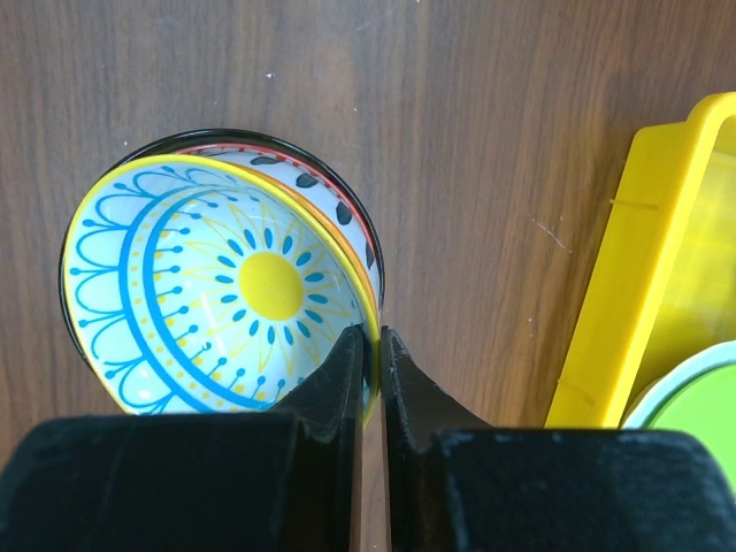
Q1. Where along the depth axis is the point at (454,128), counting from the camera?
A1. about 25.8 cm

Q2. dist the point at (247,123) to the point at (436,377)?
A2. about 19.2 cm

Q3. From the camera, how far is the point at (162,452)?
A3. about 3.3 cm

